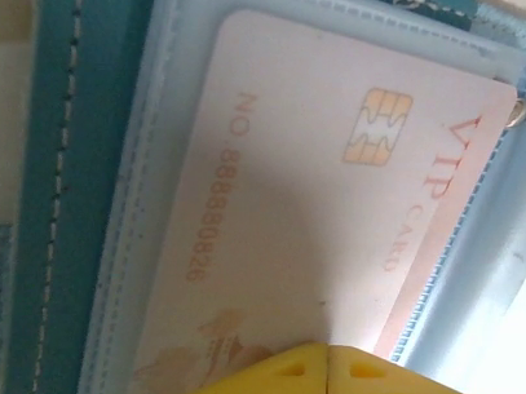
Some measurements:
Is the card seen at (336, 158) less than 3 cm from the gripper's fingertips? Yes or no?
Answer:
no
